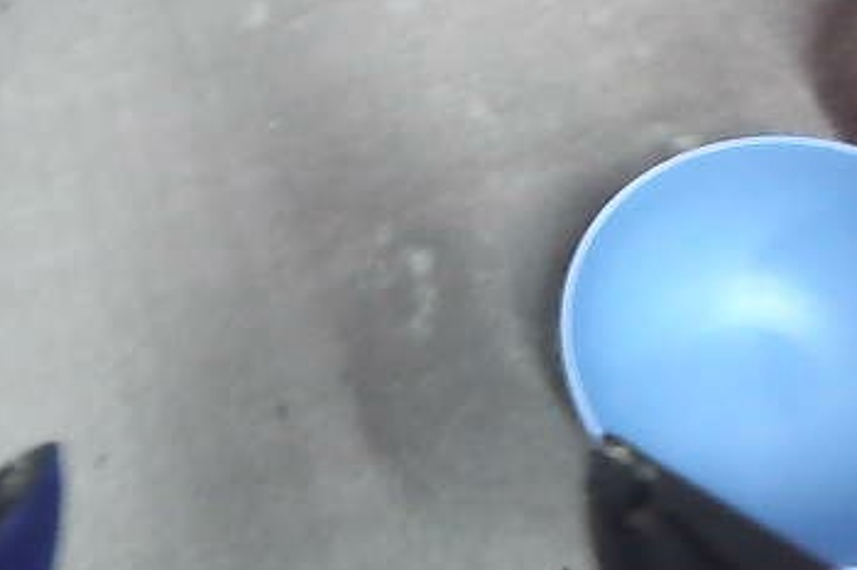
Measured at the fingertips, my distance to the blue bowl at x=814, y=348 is 33.7 centimetres.
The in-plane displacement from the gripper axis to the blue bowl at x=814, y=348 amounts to 18.2 centimetres to the right and 10.8 centimetres down.
